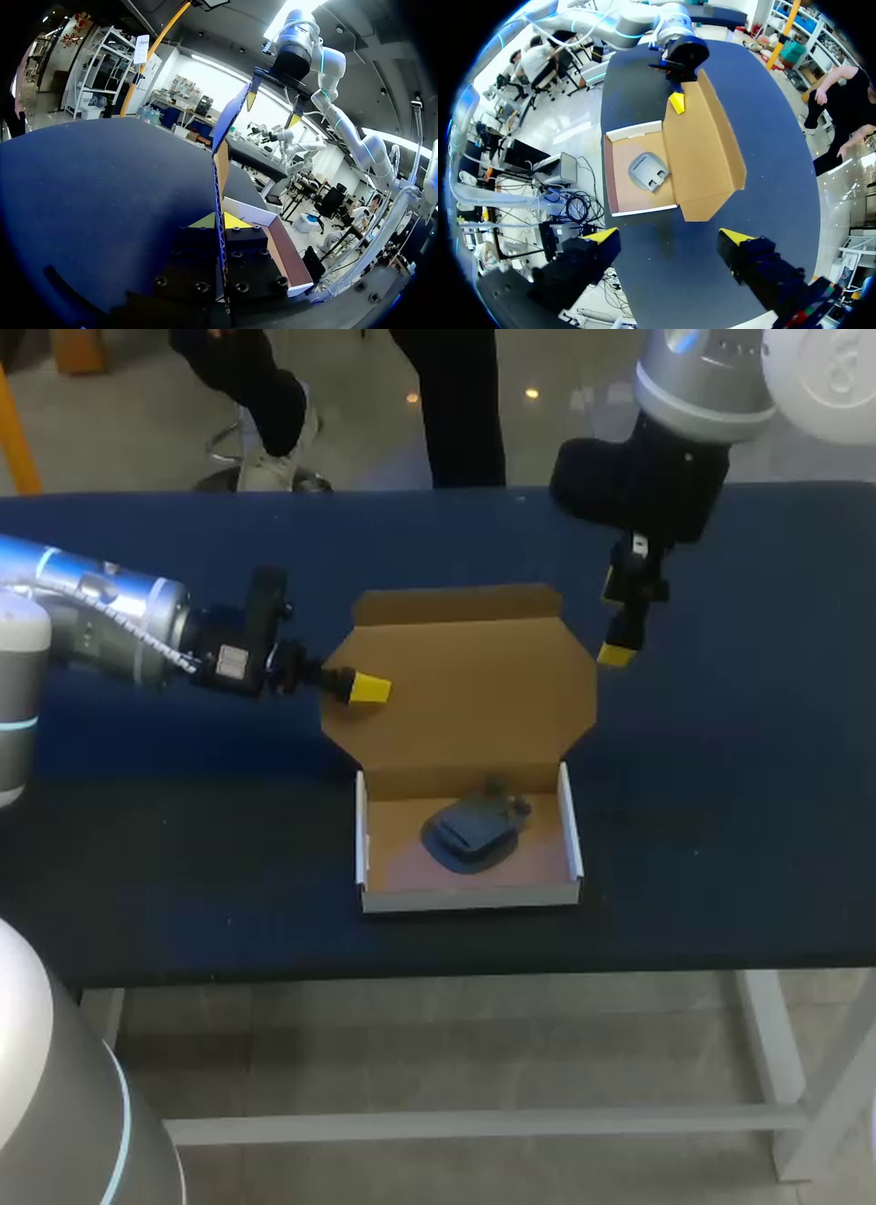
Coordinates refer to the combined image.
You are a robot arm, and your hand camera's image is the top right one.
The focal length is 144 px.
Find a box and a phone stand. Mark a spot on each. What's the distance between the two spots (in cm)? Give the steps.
Box: pixel (617, 172), depth ~ 34.6 cm
Phone stand: pixel (648, 172), depth ~ 31.8 cm
Offset in the image plane ~ 8.6 cm
Depth offset = 34.6 - 31.8 = 2.8 cm
Straight-line distance = sqrt(offset in the image plane**2 + depth offset**2) = sqrt(8.6**2 + 2.8**2) = 9.0 cm
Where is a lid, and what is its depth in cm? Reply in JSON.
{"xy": [704, 144], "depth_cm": 20.5}
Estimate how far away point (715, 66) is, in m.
0.405
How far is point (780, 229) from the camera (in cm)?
28.7
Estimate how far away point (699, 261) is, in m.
0.292
